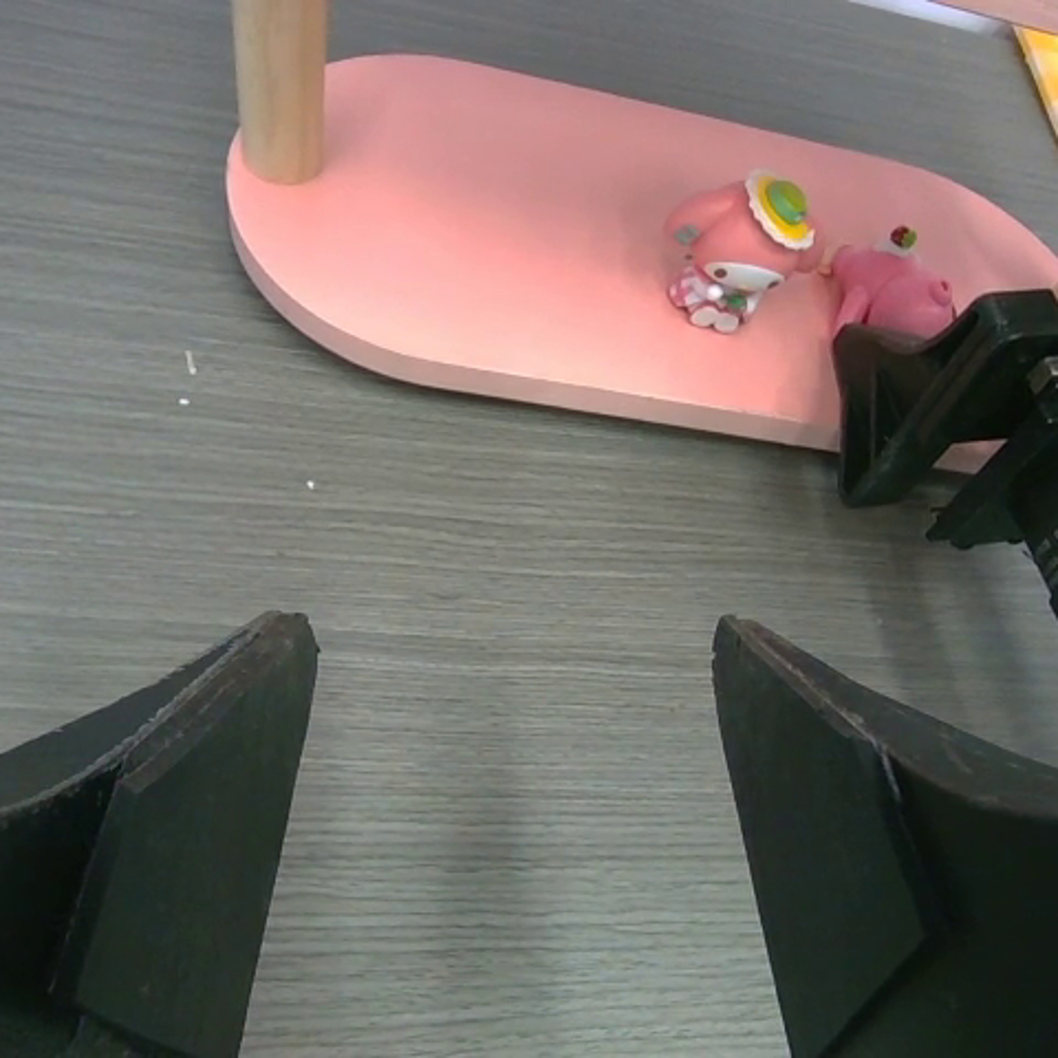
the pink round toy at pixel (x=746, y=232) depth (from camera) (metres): 0.296
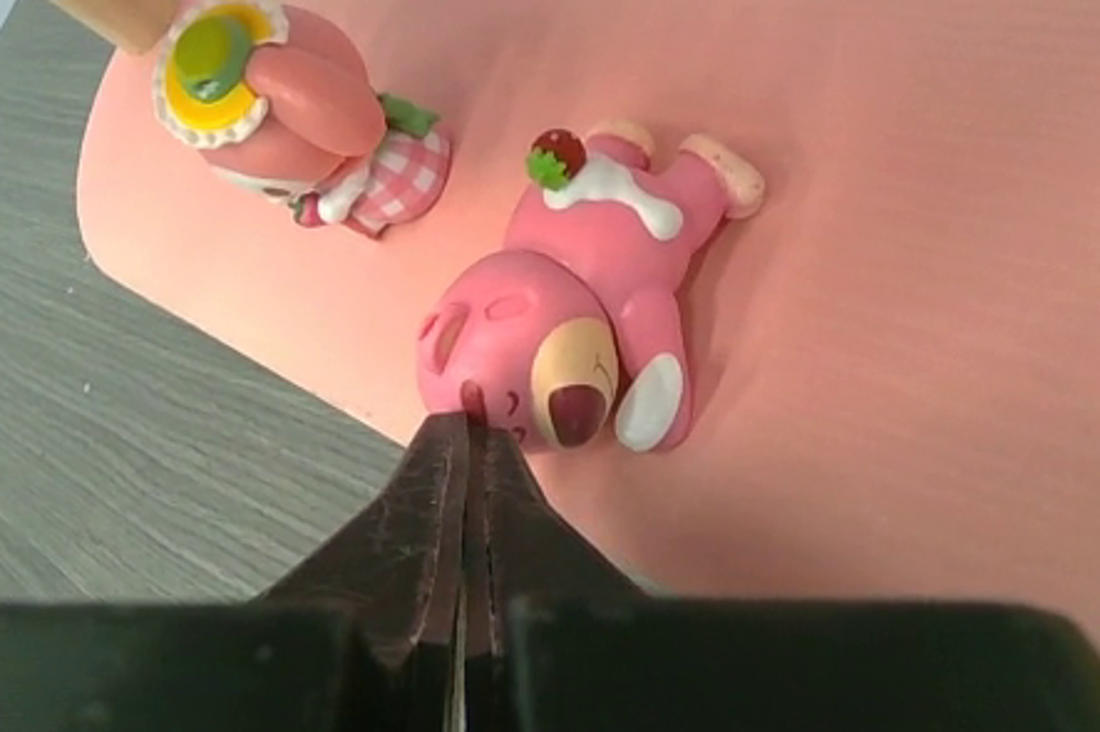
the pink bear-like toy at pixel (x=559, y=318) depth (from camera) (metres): 0.144
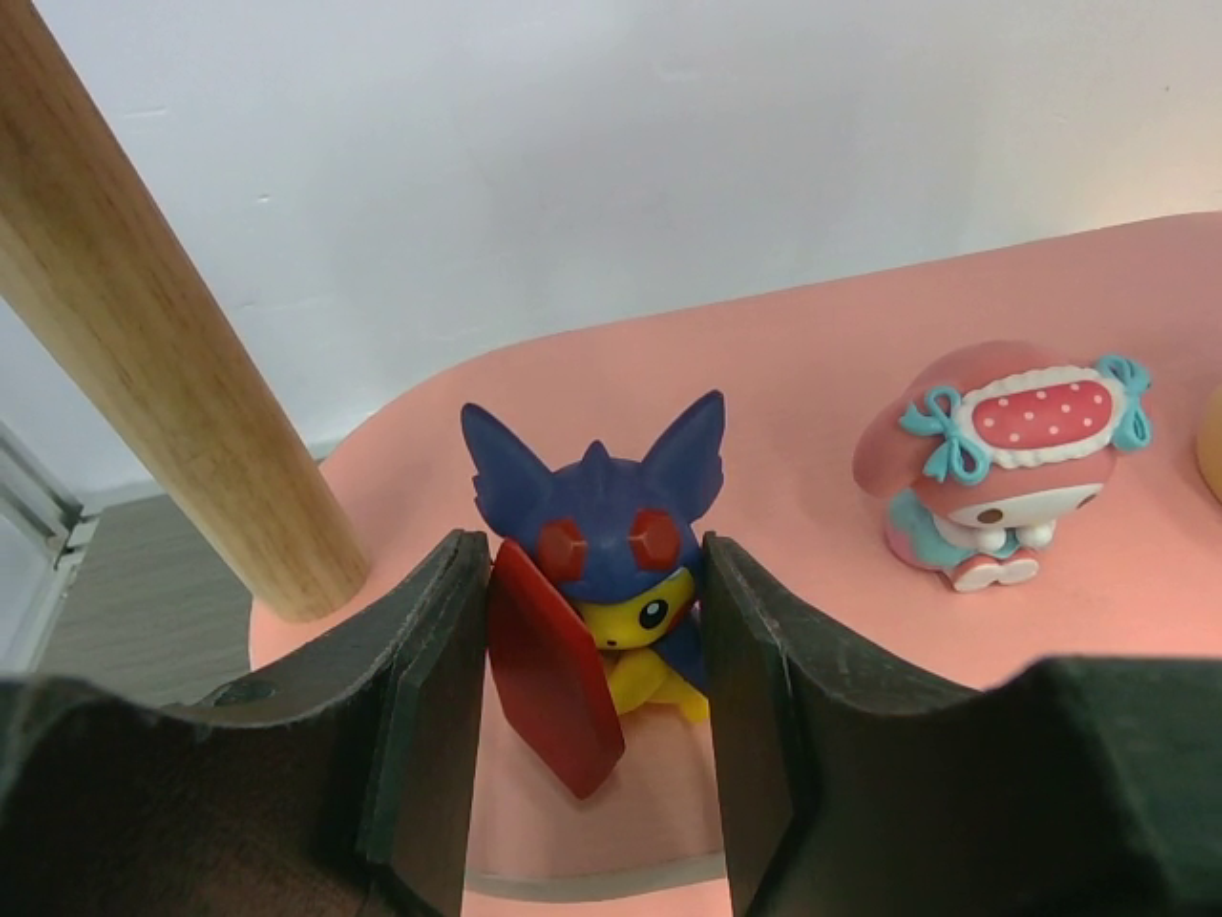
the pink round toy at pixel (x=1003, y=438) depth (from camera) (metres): 0.138
